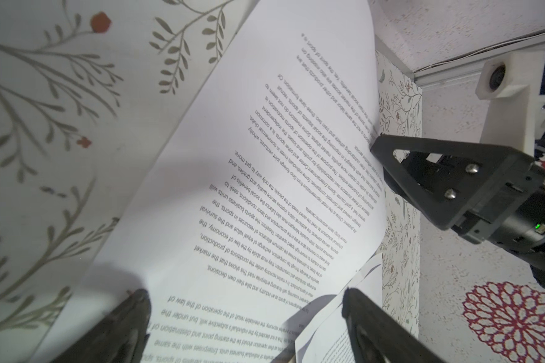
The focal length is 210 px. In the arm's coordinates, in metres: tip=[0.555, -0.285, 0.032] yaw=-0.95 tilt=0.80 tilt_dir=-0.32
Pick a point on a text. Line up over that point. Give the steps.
Text: at (237, 280)
Where the gripper would land: (209, 274)
Offset right in the picture ≈ 0.020 m
Offset up in the picture ≈ -0.010 m
Picture right, in the arm's axes = (cos(yaw), sin(yaw)) = (cos(-0.95), sin(-0.95)) = (0.582, -0.813)
Picture up, in the arm's axes = (-sin(yaw), cos(yaw)) = (0.813, 0.582)
Move = offset right * picture right + offset up * picture up = 0.020 * (0.582, -0.813) + (-0.010) * (0.813, 0.582) = (0.004, -0.022) m
Goal = tip + move = (0.555, -0.285) + (0.004, -0.022) = (0.559, -0.307) m
Length of the move = sqrt(0.004^2 + (-0.022)^2) = 0.022 m
Lined up before the move (within 0.02 m)? 0.022 >= 0.02, so no
